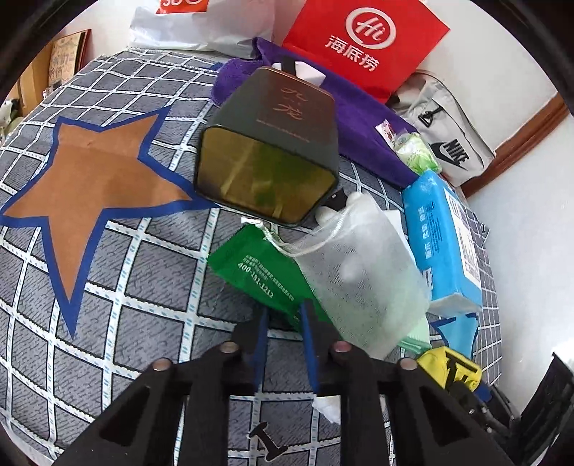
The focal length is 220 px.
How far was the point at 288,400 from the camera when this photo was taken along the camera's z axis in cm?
11.0

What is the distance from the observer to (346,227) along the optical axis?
14.1cm

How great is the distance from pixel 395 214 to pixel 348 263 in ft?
0.263

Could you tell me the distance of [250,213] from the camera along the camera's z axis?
150mm

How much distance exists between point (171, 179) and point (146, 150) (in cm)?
3.9

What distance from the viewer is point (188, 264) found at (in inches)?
4.71

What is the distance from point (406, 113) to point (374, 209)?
1.238 feet

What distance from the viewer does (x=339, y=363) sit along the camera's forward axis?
71 mm

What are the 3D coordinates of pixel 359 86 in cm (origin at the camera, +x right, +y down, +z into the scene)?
(14.0, -30.1, 30.8)

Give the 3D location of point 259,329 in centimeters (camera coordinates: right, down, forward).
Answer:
(-1.1, 3.5, 9.2)

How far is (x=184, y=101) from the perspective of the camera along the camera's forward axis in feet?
0.555

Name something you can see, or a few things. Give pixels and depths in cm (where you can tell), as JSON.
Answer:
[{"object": "green packet", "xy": [258, 272]}, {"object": "frosted drawstring pouch", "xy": [362, 265], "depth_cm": 14.6}]

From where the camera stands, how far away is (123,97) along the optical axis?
0.142 meters

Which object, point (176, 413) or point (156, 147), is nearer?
point (176, 413)

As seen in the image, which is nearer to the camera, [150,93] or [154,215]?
[154,215]

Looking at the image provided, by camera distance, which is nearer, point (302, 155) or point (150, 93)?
point (302, 155)

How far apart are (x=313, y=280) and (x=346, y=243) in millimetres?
33

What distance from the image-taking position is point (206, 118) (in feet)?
0.547
